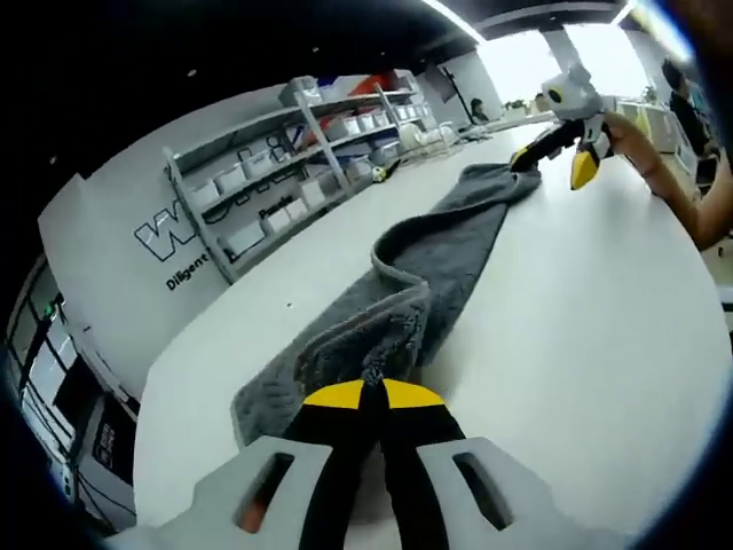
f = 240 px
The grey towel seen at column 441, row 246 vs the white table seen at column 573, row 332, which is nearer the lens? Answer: white table
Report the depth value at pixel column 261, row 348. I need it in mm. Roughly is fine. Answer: 325
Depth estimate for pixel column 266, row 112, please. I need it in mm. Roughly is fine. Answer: 2448
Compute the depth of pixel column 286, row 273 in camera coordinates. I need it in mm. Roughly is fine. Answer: 594
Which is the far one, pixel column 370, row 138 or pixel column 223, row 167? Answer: pixel column 370, row 138
